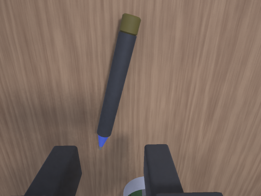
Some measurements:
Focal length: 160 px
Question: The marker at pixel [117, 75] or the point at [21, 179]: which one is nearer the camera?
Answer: The marker at pixel [117, 75]

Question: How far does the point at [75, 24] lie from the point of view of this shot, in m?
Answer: 0.115 meters

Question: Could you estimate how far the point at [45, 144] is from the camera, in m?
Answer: 0.156 meters

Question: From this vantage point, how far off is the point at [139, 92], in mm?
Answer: 135 millimeters

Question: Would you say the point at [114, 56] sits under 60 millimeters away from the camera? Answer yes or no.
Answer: No

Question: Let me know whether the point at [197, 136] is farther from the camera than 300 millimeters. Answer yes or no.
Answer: No

